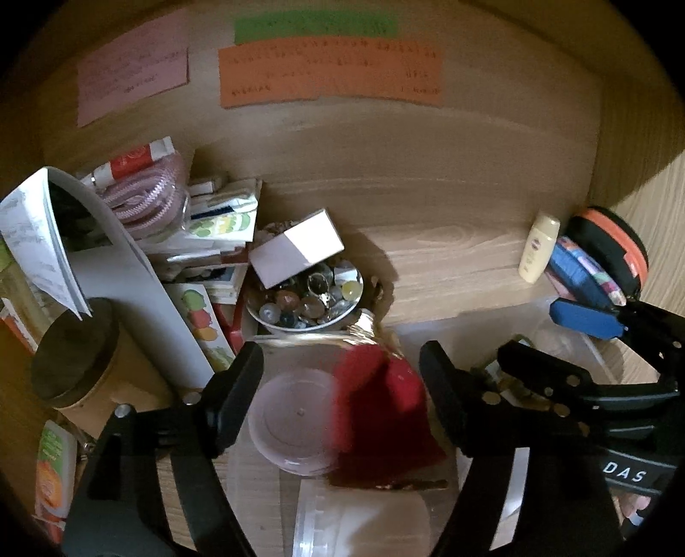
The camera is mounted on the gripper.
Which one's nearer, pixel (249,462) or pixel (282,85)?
Pixel (249,462).
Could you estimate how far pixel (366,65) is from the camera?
Approx. 6.9 in.
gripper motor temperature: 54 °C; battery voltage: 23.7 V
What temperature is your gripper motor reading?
My gripper motor is reading 54 °C.
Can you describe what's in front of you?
I'm looking into a cluttered wooden shelf or cabinet with paper notes stuck to the back wall. There are stacks of papers and packets on the left, a bowl of small round items in the middle, and clear plastic containers with something red in front. A small bottle and a dark rounded case sit on the right, and black gripper parts are visible in the foreground.
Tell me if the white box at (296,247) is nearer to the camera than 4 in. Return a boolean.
False
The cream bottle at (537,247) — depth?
Approx. 11.1 in.
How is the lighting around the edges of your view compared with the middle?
Darker, especially in the corners.
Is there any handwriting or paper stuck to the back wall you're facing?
Yes, there are paper notes.
